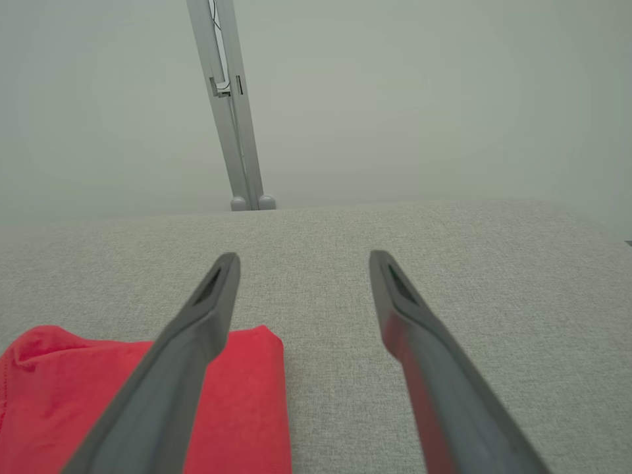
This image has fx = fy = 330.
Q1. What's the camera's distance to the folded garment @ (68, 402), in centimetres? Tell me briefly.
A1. It's about 19.7 cm away.

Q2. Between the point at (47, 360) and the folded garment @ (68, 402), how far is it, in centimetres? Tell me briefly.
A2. approx 3.3 cm

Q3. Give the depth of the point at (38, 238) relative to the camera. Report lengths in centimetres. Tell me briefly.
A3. I'd estimate 43.3 cm.

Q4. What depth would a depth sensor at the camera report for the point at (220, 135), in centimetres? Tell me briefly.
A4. 67.6 cm from the camera.

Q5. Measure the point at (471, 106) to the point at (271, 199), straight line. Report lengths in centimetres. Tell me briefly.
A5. Straight line: 45.1 cm.

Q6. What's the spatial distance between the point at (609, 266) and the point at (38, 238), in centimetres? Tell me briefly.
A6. It comes to 70.5 cm.

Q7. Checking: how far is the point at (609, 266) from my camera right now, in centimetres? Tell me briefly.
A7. Maybe 34.3 cm.

